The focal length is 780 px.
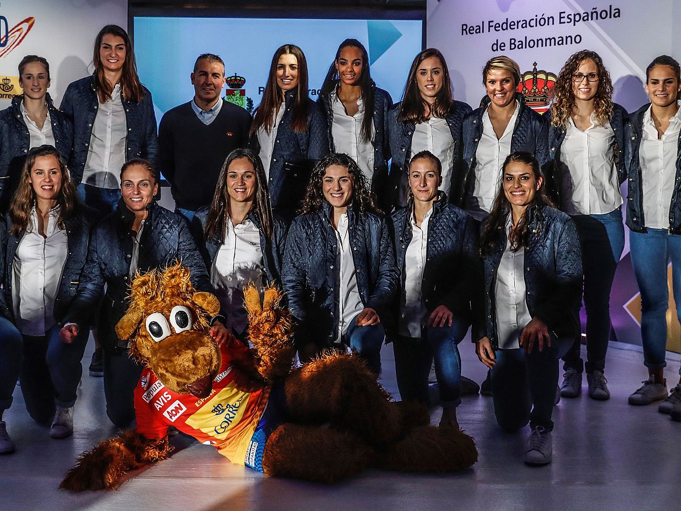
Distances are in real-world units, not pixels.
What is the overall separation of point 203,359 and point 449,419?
115 centimetres

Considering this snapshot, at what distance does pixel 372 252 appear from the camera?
347 cm

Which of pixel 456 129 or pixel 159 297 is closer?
pixel 159 297

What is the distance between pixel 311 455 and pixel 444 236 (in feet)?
4.14

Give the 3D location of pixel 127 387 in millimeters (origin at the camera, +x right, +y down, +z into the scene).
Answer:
(-896, 554, 3243)

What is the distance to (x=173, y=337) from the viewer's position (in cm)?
258

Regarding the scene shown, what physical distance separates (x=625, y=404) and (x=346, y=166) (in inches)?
69.0

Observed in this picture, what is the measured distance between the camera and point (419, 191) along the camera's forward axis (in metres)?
3.45

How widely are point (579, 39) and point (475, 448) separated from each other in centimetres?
326

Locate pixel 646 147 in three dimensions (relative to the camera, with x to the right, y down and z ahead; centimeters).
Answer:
(145, -51, 375)

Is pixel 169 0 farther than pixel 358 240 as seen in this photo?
Yes

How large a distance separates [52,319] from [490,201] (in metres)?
2.12

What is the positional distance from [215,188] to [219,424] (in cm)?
150

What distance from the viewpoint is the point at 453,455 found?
2747 mm

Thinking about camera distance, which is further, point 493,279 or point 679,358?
point 679,358

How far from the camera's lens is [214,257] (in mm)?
3499

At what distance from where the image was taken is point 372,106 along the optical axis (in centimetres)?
398

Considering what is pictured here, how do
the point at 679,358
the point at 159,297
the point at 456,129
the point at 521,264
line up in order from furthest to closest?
1. the point at 679,358
2. the point at 456,129
3. the point at 521,264
4. the point at 159,297

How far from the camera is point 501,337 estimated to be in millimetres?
3316

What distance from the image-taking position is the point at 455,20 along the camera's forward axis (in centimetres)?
549

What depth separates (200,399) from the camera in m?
2.71

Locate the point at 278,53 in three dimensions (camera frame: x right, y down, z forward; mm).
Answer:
(-315, -1021, 3912)

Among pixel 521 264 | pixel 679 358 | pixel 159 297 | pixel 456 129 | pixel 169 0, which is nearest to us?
pixel 159 297
